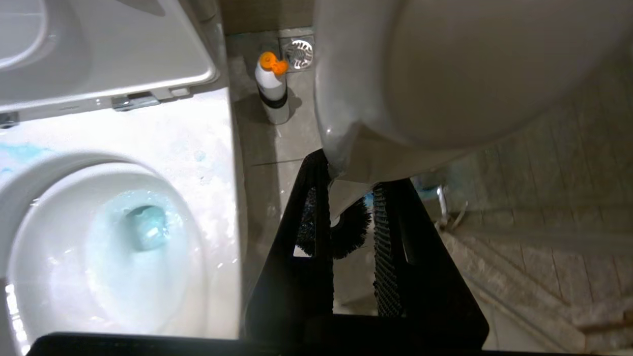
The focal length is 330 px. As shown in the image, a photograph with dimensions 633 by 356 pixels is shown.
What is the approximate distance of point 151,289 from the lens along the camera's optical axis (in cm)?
56.0

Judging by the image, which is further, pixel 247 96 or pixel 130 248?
pixel 247 96

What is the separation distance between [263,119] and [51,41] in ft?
1.930

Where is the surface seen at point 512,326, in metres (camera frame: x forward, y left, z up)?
(0.802, -0.481, -0.366)

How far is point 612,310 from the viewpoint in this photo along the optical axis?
2.659ft

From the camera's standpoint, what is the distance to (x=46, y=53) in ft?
0.995

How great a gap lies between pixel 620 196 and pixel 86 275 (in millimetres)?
1253

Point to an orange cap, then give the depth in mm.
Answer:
[268, 61], 607 mm

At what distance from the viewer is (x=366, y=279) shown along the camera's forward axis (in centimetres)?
84.1

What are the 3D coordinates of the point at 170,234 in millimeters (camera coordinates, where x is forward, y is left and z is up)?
(581, 260, -99)

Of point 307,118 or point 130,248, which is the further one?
point 307,118

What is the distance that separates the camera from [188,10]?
304 mm

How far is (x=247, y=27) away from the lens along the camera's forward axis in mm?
876

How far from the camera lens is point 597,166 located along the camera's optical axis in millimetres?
889

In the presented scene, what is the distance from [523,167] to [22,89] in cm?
102.2

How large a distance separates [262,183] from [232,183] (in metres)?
0.424

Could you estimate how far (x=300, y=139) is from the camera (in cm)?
87.1

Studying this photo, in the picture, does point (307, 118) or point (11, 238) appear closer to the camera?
point (11, 238)
